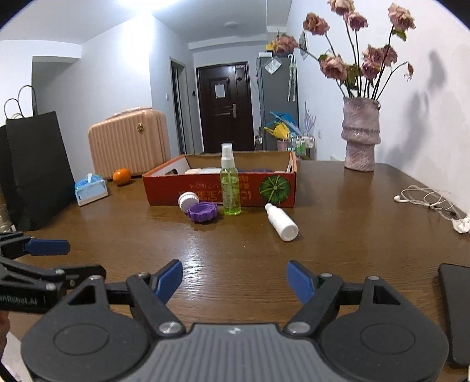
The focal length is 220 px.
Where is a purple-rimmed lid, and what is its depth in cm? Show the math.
Pixel: (204, 211)
Endpoints: (188, 215), (216, 209)
Apparent span = √((216 − 188)² + (215 − 209)²) = 29 px
Actual span ≈ 5.3 cm
Distance = focal length × actual span ÷ apparent span = 220 × 5.3 ÷ 29 = 40.2 cm
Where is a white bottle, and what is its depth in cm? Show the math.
Pixel: (286, 228)
Endpoints: (273, 226), (288, 215)
Apparent span = √((288 − 273)² + (226 − 215)²) = 19 px
Actual span ≈ 2.8 cm
Distance = focal length × actual span ÷ apparent span = 220 × 2.8 ÷ 19 = 32.4 cm
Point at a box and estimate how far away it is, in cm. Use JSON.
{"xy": [164, 183], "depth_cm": 45.2}
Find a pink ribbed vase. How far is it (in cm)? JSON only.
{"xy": [361, 127], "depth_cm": 55.5}
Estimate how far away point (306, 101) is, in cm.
226.7
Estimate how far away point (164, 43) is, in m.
2.679
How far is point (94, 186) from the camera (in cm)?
55.7
